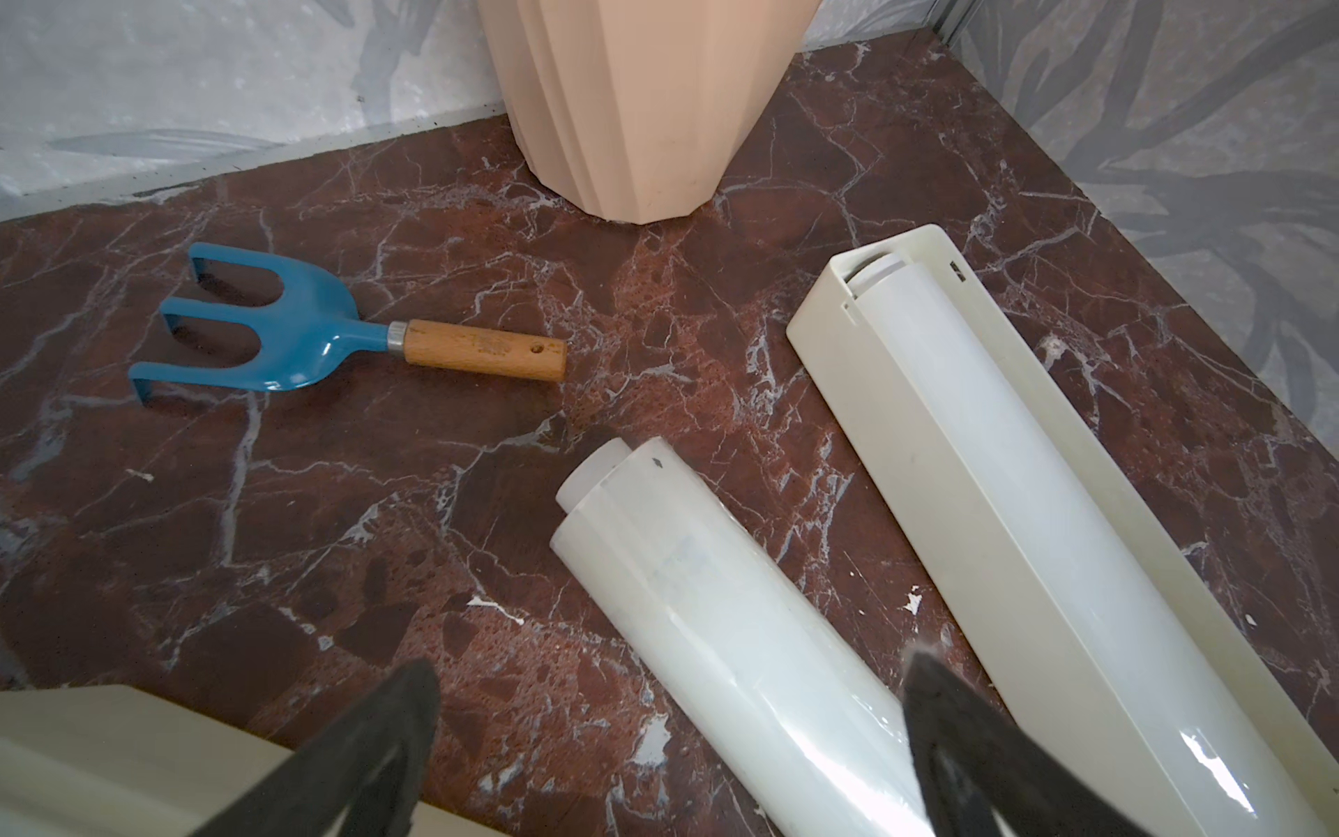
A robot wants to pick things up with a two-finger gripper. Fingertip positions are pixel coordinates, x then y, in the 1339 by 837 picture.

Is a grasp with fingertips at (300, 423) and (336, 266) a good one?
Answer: Yes

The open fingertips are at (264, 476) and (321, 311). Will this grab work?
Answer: No

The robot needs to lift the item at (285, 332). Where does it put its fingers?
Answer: [[372, 383], [387, 318]]

